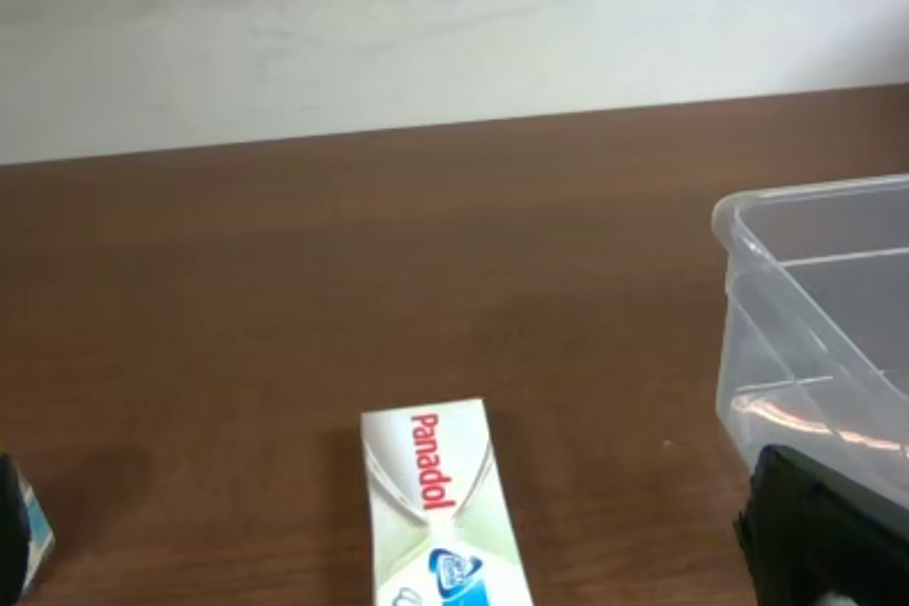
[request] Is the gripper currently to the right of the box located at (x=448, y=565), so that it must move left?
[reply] No.
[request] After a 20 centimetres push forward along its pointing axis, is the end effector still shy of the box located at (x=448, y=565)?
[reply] No.
